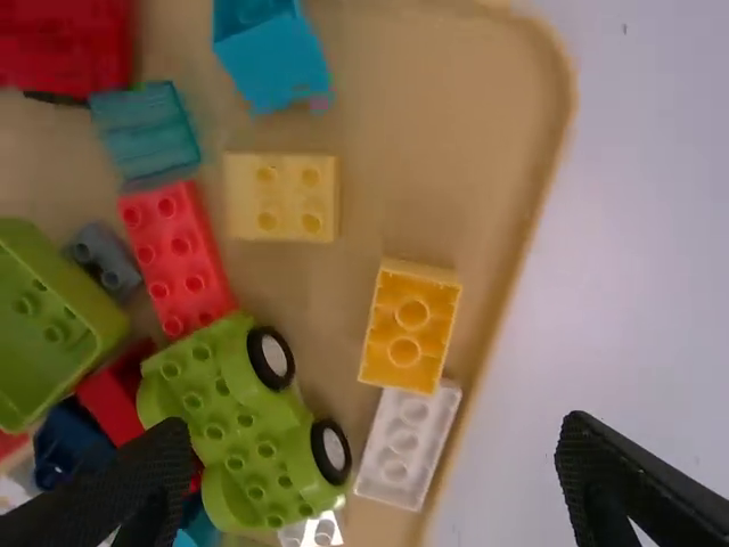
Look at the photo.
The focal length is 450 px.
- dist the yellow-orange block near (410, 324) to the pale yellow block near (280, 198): 6.8 cm
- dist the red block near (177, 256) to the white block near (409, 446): 12.8 cm
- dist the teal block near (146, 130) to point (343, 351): 11.8 cm
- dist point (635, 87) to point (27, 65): 22.0 cm
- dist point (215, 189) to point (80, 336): 7.8 cm
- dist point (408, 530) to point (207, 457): 10.5 cm
